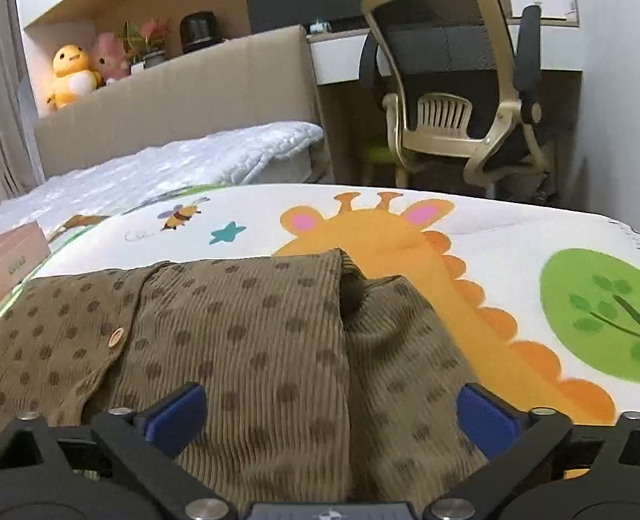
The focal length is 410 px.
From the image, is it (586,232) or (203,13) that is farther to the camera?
(203,13)

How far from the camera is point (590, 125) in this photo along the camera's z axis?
1.06 metres

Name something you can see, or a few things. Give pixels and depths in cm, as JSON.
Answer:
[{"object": "office chair", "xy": [460, 94], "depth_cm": 104.8}]

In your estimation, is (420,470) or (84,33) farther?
(84,33)

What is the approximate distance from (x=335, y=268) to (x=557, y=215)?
24.4 cm

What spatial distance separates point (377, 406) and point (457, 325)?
3.45 inches

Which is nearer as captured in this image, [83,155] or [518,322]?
[518,322]

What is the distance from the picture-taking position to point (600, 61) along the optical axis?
87.9cm

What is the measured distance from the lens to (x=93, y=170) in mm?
1390

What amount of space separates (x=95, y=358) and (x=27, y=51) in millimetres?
2142

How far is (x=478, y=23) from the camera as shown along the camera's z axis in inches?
40.17

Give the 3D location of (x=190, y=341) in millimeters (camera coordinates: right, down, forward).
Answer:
(-65, 40, 200)

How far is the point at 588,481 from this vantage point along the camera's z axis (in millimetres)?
53

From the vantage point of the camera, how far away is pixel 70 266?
468mm

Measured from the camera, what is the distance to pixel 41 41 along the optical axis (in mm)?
1547

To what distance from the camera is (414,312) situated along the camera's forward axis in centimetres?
23.7

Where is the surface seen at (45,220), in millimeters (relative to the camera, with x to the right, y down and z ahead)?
(-659, -105, 852)

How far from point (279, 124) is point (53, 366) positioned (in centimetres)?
113.3
